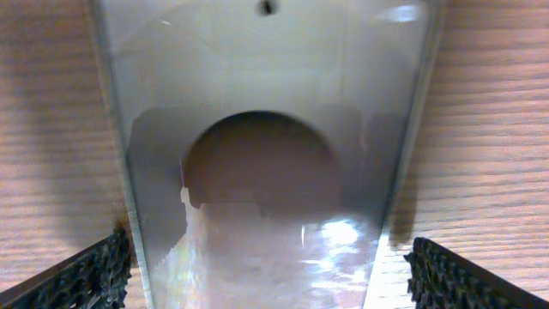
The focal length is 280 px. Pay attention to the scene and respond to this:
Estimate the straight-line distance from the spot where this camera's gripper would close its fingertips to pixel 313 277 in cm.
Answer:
2.1

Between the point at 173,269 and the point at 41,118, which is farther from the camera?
the point at 173,269

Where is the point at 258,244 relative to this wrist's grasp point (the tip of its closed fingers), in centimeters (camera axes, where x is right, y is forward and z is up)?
(-0.5, 0.2, 0.3)

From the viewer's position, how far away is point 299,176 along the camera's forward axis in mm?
87

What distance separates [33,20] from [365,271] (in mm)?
126

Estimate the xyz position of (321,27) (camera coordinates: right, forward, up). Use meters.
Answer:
(0.011, 0.071, 0.033)

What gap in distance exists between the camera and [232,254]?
0.323 ft

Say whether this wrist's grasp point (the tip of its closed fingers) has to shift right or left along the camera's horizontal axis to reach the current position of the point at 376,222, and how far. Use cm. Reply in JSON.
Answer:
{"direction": "right", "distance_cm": 3.5}

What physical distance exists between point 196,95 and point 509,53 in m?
0.09

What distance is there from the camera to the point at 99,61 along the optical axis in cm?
7.2

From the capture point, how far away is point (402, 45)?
0.242 ft

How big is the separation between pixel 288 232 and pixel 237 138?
3.8cm

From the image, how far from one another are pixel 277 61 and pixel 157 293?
94 millimetres

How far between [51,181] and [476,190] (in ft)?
0.45

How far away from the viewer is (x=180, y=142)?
0.08 metres

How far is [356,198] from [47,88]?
0.10m

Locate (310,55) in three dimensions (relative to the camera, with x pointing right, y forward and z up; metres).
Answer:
(0.009, 0.074, 0.026)

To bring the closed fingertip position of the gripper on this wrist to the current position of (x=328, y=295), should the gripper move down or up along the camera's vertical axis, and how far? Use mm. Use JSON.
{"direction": "down", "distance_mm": 21}

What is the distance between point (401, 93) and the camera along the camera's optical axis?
0.08m

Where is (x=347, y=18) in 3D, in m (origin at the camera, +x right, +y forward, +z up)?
(0.018, 0.071, 0.035)

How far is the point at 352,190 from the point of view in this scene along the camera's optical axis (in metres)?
0.09

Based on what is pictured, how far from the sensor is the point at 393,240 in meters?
0.10

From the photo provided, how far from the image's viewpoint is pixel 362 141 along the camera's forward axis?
84 mm
